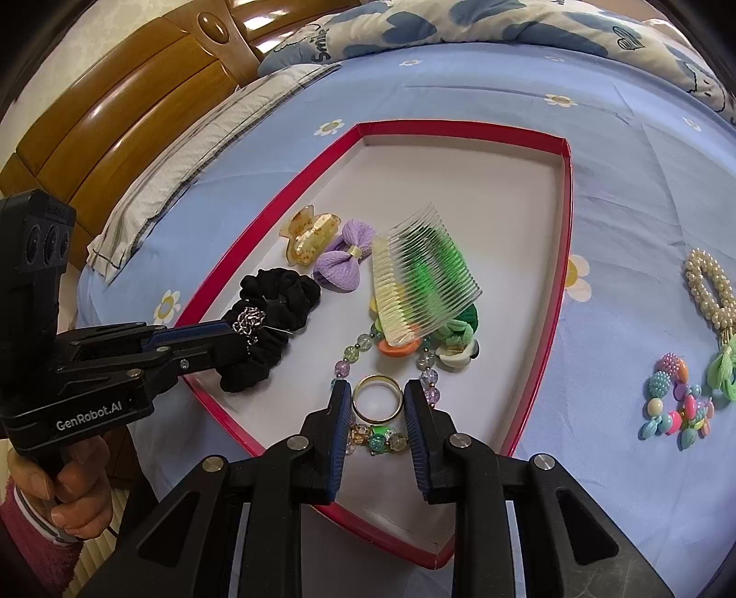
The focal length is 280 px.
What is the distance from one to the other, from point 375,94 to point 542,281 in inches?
15.69

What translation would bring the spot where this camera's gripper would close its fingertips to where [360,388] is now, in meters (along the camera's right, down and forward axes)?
(-0.008, 0.000, 0.008)

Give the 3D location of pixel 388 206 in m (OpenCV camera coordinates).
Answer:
(0.011, -0.082, 0.203)

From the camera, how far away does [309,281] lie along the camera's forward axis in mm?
168

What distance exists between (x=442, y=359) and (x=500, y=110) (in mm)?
302

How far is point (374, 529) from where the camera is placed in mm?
87

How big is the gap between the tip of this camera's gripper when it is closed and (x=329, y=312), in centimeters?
6.1

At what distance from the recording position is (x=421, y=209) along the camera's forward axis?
191mm

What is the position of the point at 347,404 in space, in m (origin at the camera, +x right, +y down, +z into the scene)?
(-0.010, 0.034, 0.106)

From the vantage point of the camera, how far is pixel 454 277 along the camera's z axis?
5.55 inches

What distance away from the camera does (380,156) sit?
24.6cm

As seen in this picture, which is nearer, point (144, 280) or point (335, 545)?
point (335, 545)

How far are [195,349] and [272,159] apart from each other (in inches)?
12.17

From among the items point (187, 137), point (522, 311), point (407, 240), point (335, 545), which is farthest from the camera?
point (187, 137)

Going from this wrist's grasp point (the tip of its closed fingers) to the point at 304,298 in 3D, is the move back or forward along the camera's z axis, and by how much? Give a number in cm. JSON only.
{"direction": "forward", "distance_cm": 3.3}

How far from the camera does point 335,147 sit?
0.792 ft

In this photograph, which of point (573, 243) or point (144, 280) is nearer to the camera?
point (573, 243)

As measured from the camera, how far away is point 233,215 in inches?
10.84

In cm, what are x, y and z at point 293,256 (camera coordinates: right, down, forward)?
(-5.5, -4.1, 18.7)

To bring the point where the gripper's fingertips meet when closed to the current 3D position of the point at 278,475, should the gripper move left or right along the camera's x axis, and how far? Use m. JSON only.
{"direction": "left", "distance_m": 0.027}

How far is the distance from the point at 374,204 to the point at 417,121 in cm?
10.7

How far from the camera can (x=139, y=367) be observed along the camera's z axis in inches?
3.56

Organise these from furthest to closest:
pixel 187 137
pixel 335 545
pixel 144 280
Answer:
pixel 187 137 → pixel 144 280 → pixel 335 545

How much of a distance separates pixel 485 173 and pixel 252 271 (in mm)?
203

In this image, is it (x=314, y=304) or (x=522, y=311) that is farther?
(x=314, y=304)

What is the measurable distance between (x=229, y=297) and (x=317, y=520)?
0.555ft

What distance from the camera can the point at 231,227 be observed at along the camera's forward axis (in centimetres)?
26.3
